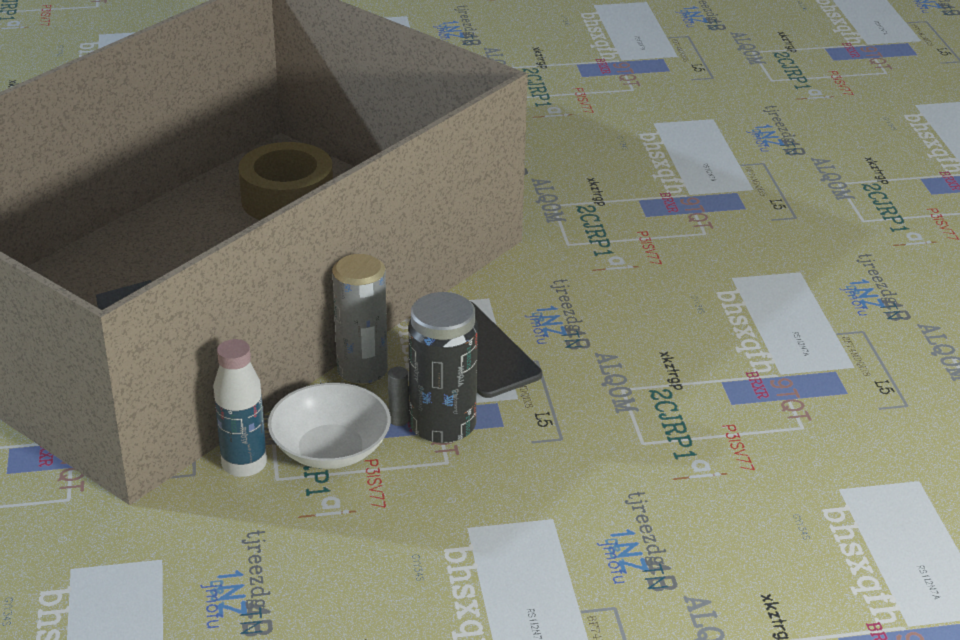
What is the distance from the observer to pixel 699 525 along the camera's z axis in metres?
1.54

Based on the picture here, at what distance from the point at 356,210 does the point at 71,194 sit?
0.41 metres

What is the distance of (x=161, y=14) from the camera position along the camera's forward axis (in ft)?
7.88

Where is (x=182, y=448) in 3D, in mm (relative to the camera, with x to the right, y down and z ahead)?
(-287, 124, 1577)

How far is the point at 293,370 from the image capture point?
167.0 centimetres

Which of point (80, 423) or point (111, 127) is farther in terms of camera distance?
point (111, 127)

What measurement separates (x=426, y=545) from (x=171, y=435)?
0.877ft

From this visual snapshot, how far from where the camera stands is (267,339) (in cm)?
161.6

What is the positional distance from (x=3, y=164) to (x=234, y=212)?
29.2 centimetres

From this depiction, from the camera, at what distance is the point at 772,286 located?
1.86 metres

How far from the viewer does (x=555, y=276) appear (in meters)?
1.87

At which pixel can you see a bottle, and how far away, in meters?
(239, 410), 1.535 meters

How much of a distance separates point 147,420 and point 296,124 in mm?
669

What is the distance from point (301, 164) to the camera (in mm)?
1999

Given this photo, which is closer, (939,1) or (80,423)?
(80,423)

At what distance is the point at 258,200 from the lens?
1.93m

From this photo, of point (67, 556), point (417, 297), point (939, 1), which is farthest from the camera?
point (939, 1)

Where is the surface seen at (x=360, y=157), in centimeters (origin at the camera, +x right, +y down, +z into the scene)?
(-14.9, -20.2, 203.7)
